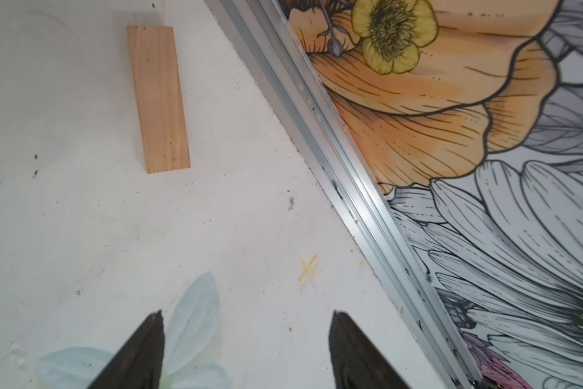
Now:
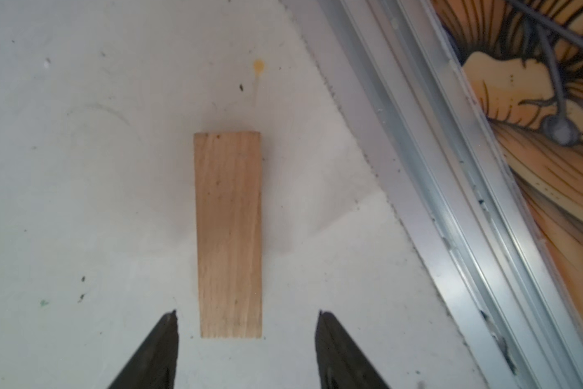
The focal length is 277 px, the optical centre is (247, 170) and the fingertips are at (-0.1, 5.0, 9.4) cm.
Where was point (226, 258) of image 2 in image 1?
[159, 113]
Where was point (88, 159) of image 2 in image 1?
[31, 54]
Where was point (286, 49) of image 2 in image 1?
out of view
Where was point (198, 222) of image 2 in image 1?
[135, 90]
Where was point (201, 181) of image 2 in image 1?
[135, 59]
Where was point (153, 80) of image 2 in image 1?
out of view
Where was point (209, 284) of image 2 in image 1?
[149, 133]
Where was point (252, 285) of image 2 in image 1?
[180, 130]
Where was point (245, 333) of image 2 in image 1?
[180, 166]
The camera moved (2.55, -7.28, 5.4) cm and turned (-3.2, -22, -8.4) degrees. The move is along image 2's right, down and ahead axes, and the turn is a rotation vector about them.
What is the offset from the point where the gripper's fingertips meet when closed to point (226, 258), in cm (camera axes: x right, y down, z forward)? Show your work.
In image 1: (159, 113)
Lens distortion: small
Corrected for the turn = (159, 113) rotated by (3.2, 22, 8.4) degrees = (278, 95)
Shift in y = 95 - 258 = -163 px
Pixels from centre = 95 - 170 = -75 px
Depth = (focal length * move down - pixels from centre * move ahead) / shift = (277 * (-7.28) - (-75) * 5.4) / (-163) = (-2016.56 - (-405)) / (-163) = -1611.56 / (-163) = 9.9 cm
Right of the camera ~ -0.8 cm
Down from the camera ~ 2.9 cm
Offset = (right, down, depth) - fingertips = (-0.8, 2.9, 9.9) - (-0.1, 5.0, 9.4) = (-0.7, -2.1, 0.5) cm
Would the fingertips close on that exact spot? maybe
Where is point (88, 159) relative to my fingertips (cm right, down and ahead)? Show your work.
In image 1: (31, 54)
Lens distortion: small
Corrected for the turn = (31, 54) rotated by (3.2, 22, 8.4) degrees = (181, 39)
Shift in y = 39 - 159 = -120 px
Pixels from centre = 39 - 170 = -131 px
Depth = (focal length * move down - pixels from centre * move ahead) / shift = (277 * (-7.28) - (-131) * 5.4) / (-120) = (-2016.56 - (-707.4)) / (-120) = -1309.16 / (-120) = 10.9 cm
Right of the camera = (x - centre x) * depth / focal length = (88 - 247) * 10.9 / 277 = -6.3 cm
Down from the camera = (y - centre y) * depth / focal length = (159 - 170) * 10.9 / 277 = -0.4 cm
Offset = (right, down, depth) - fingertips = (-6.3, -0.4, 10.9) - (-0.1, 5.0, 9.4) = (-6.2, -5.4, 1.5) cm
Would the fingertips close on that exact spot? no
